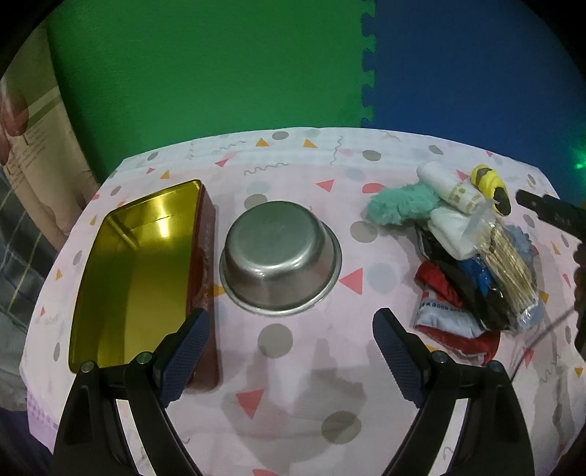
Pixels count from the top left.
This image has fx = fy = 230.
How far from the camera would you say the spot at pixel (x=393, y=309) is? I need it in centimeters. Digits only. 18.9
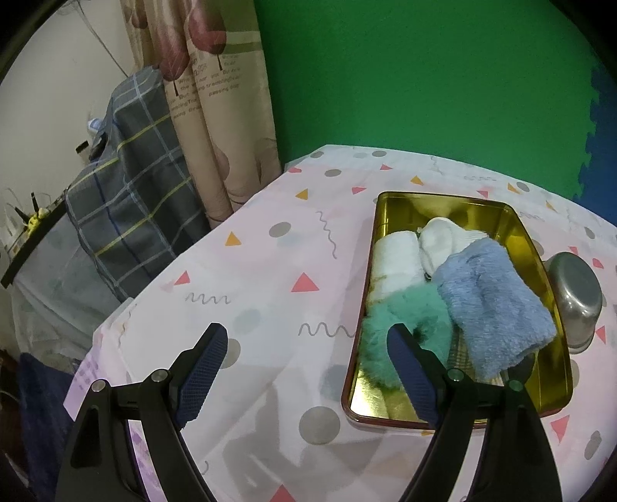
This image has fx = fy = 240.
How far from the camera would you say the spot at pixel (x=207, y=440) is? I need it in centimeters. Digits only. 14.4
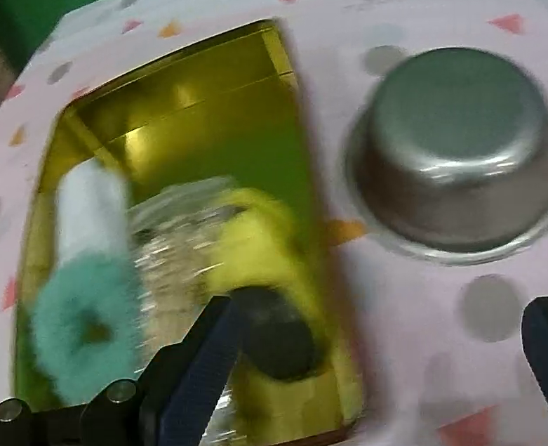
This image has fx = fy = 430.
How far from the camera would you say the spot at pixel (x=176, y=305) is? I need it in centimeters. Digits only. 18.5
